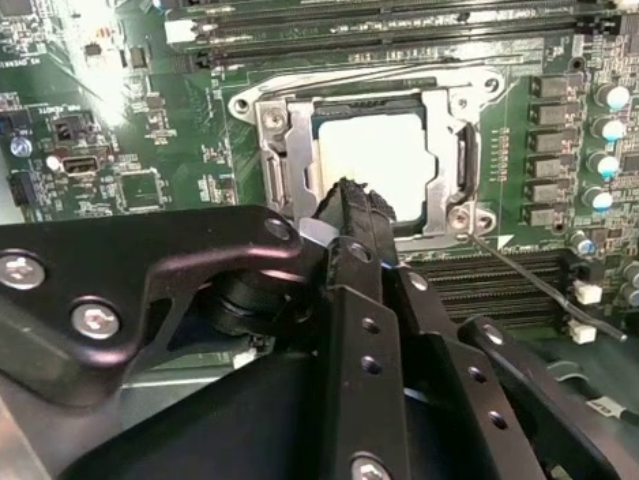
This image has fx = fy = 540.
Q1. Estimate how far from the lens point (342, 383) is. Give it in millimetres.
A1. Approximately 75 millimetres

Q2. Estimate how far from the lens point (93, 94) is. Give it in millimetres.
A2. Approximately 201 millimetres

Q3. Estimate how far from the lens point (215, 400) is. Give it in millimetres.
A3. Approximately 72 millimetres

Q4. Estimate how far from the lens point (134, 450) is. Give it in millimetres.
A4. Approximately 60 millimetres

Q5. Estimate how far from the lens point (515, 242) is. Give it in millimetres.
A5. Approximately 229 millimetres

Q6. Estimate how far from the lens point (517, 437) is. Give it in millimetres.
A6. Approximately 82 millimetres

